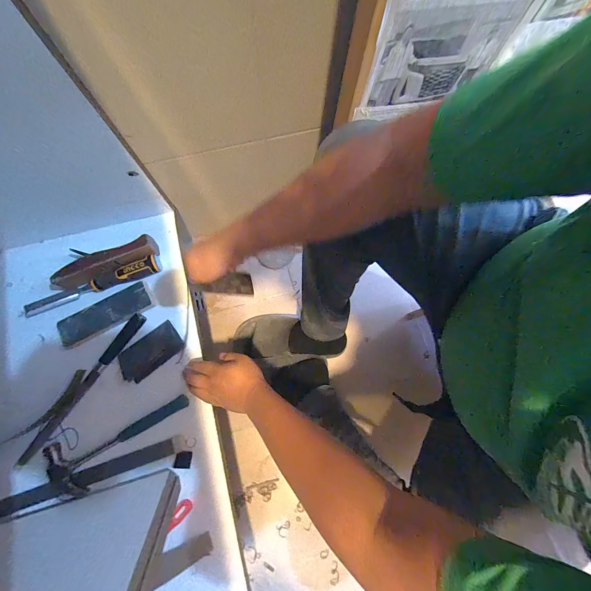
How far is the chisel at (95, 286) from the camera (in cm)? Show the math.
Endpoints: (23, 315), (160, 261)
Real span ≈ 30.1 cm
Span in the image = √((160 − 23)² + (315 − 261)²) = 147 px
Focal length ≈ 260 px
Distance from the camera = focal length × real span / span in the image = 260 × 30.1 / 147 = 53.2 cm
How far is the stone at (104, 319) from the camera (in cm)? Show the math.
Endpoints: (59, 338), (149, 293)
Real span ≈ 20.2 cm
Span in the image = √((149 − 59)² + (338 − 293)²) = 101 px
Distance from the camera = focal length × real span / span in the image = 260 × 20.2 / 101 = 52.0 cm
